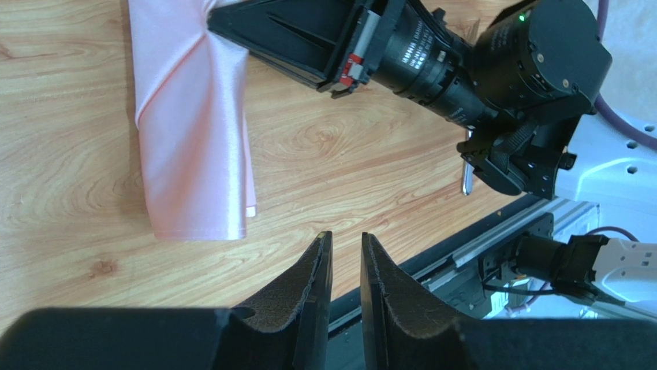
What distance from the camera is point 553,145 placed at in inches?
10.50

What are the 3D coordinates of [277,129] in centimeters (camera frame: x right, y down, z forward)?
(-4.3, -4.6, 32.2)

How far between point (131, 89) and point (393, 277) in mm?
237

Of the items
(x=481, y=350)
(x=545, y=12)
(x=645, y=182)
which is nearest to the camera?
(x=481, y=350)

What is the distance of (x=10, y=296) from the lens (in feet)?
0.786

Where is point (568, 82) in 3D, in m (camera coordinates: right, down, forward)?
(0.131, -0.056, 0.197)

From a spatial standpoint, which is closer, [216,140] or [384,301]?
[384,301]

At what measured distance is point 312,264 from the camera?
106mm

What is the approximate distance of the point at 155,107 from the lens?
0.826 ft

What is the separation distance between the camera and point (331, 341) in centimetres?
38.8

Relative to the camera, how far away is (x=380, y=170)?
15.48 inches

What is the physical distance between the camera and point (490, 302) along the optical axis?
21.52 inches

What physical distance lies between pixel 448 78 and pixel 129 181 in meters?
0.232

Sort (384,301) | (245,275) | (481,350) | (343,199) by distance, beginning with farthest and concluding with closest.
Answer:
(343,199)
(245,275)
(384,301)
(481,350)

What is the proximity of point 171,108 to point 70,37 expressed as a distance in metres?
0.070

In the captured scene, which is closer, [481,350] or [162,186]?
[481,350]

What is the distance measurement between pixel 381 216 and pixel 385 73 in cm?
18.6

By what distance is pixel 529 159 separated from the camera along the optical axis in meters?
0.270

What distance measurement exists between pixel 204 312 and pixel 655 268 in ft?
1.606

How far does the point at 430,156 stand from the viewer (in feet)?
1.421

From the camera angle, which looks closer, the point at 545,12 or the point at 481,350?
the point at 481,350

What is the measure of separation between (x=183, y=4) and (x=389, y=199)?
10.34 inches

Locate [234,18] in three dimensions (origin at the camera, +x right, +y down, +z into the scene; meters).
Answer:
(-0.058, -0.103, 0.237)
